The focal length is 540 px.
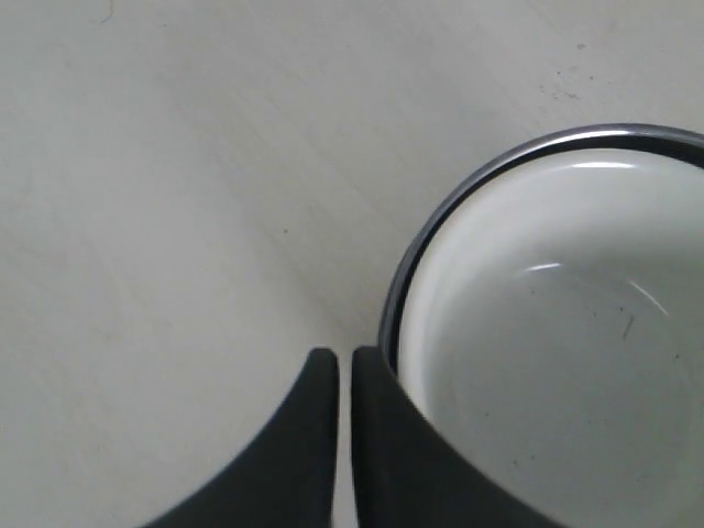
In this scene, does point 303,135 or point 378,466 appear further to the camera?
point 303,135

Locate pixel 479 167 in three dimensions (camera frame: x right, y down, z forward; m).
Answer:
(0.057, -0.033, 0.241)

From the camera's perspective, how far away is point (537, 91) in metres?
0.254

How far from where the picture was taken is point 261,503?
0.207 ft

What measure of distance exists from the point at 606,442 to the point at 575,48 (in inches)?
6.99

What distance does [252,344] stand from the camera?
21.5cm

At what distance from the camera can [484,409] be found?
202mm

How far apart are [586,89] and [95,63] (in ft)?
0.752

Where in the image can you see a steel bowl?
(595, 134)

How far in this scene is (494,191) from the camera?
0.142 m

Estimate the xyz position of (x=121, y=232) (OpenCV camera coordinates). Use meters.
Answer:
(-0.096, -0.004, 0.229)

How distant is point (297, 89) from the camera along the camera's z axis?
0.828ft

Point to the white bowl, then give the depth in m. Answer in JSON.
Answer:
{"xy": [550, 364], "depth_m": 0.205}

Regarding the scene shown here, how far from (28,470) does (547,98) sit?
0.862ft

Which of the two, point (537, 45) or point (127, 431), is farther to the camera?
point (537, 45)

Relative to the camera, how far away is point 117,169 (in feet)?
0.782

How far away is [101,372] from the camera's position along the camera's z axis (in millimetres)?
211

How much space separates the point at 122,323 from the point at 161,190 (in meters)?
0.058

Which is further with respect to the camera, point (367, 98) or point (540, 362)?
point (367, 98)
